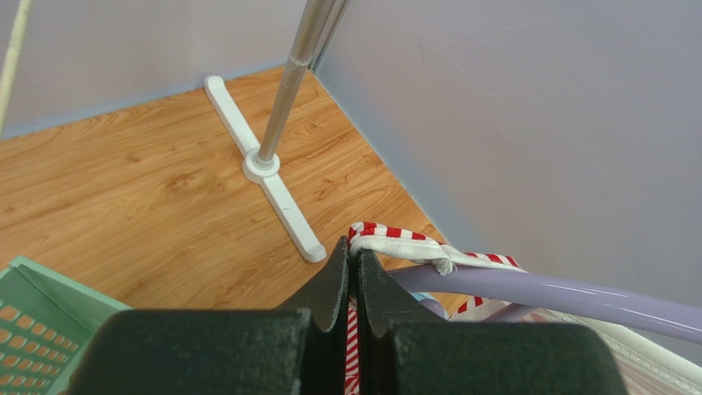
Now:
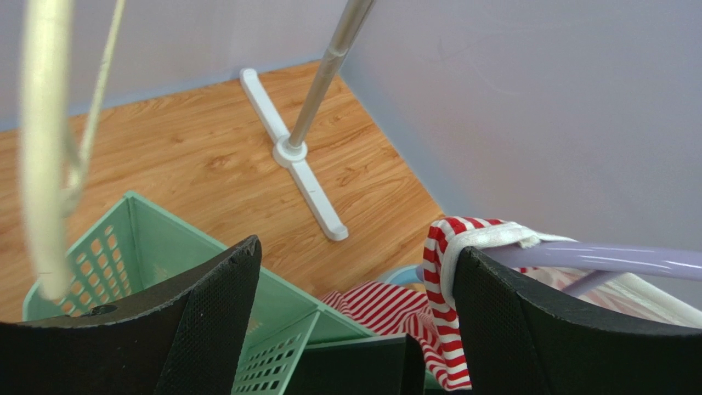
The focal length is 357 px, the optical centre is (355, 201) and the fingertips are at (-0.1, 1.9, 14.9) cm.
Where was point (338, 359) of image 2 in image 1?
out of view
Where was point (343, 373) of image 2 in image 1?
out of view
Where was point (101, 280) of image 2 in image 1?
[14, 354]
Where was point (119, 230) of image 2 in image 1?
[16, 298]
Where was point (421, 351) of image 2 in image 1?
out of view
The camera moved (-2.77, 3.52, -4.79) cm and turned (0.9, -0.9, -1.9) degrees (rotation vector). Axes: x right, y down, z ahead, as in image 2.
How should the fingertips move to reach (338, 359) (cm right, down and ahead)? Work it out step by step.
Same point in image 1: out of view, so can't triangulate
Estimated depth ≈ 27.3 cm
Right of the camera = (x − centre x) × depth / focal length = (338 − 355) × 27.3 / 357 = -1.3 cm
Down from the camera = (y − centre y) × depth / focal length = (359 − 201) × 27.3 / 357 = 12.1 cm
From the fingertips = (right, down, depth) − fingertips = (-1.3, 12.1, 27.3) − (-0.1, 1.9, 14.9) = (-1.2, 10.2, 12.4) cm
Would the fingertips close on that exact spot? no
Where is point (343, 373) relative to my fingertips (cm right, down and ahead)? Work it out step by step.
Same point in image 1: out of view, so can't triangulate
Estimated depth ≈ 26.4 cm
Right of the camera ≈ -0.9 cm
Down from the camera ≈ 12.9 cm
From the fingertips = (right, down, depth) − fingertips = (-0.9, 12.9, 26.4) − (-0.1, 1.9, 14.9) = (-0.8, 11.0, 11.5) cm
Would the fingertips close on that exact spot? no
